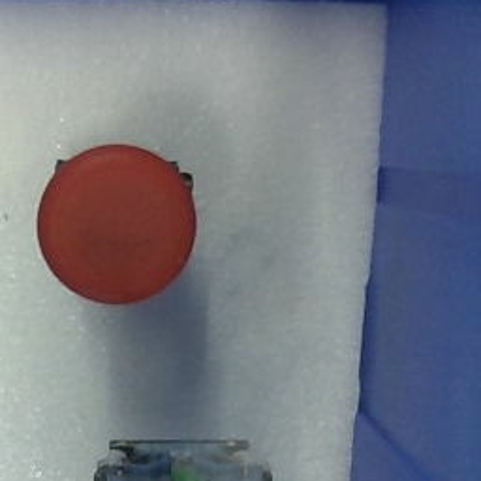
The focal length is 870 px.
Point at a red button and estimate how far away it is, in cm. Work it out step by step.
Location: (117, 209)
Endpoints: (116, 145), (116, 303)
Apparent span = 303 - 145 = 158 px
True span ~ 4.0 cm
Distance from the camera = focal length * true span / apparent span = 870 * 4.0 / 158 = 22.0 cm
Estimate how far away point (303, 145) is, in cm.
28.9
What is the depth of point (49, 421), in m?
0.309
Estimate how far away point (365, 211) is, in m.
0.294
